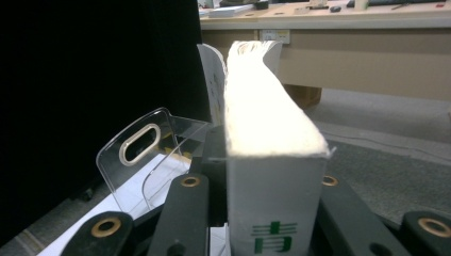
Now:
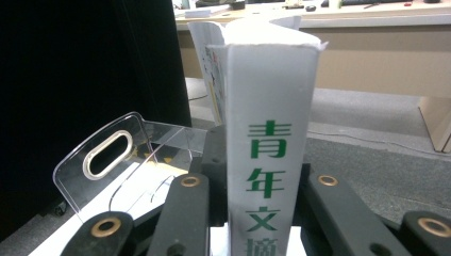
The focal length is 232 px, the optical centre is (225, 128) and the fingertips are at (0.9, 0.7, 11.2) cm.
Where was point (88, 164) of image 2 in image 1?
[124, 152]
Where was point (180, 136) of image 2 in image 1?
[202, 130]
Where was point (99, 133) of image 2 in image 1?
[133, 125]
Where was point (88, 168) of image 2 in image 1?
[124, 154]
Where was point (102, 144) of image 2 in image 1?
[135, 135]
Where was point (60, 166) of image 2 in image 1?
[102, 152]
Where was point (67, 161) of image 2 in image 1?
[107, 148]
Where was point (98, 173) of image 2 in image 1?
[131, 160]
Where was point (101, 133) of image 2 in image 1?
[135, 125]
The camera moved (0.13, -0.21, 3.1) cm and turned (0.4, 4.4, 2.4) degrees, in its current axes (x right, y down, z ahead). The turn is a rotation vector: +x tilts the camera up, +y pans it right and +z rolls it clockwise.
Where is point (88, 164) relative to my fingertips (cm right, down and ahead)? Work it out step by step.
Match in image 1: (124, 152)
Lens distortion: small
Without the rotation = (124, 152) rotated by (-0.4, -4.4, -2.4) degrees = (103, 159)
Disparity in x = 103 - 88 = 15 px
Pixels from centre = 103 - 225 = -122 px
Depth = (focal length * move right - pixels from centre * move ahead) / disparity = (232 * 0.13 - (-122) * 3.1) / 15 = (30.16 - (-378.2)) / 15 = 408.36 / 15 = 27.2 cm
Right of the camera = (x - centre x) * depth / focal length = (88 - 225) * 27.2 / 232 = -16.1 cm
Down from the camera = (y - centre y) * depth / focal length = (164 - 128) * 27.2 / 232 = 4.2 cm
Offset = (right, down, depth) - fingertips = (-16.1, 4.2, 27.2) - (0.9, 0.7, 11.2) = (-17.0, 3.5, 16.0) cm
Is that point where the fingertips would close? no
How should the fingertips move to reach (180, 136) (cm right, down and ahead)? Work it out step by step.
Match in image 1: (202, 130)
Lens distortion: small
Without the rotation = (202, 130) rotated by (-0.4, -4.4, -2.4) degrees = (184, 133)
Disparity in x = 184 - 180 = 4 px, too small to triangulate
Estimated depth ~ 33.2 cm
Right of the camera = (x - centre x) * depth / focal length = (180 - 225) * 33.2 / 232 = -6.4 cm
Down from the camera = (y - centre y) * depth / focal length = (136 - 128) * 33.2 / 232 = 1.1 cm
Offset = (right, down, depth) - fingertips = (-6.4, 1.1, 33.2) - (0.9, 0.7, 11.2) = (-7.3, 0.4, 22.0) cm
Is that point where the fingertips would close? no
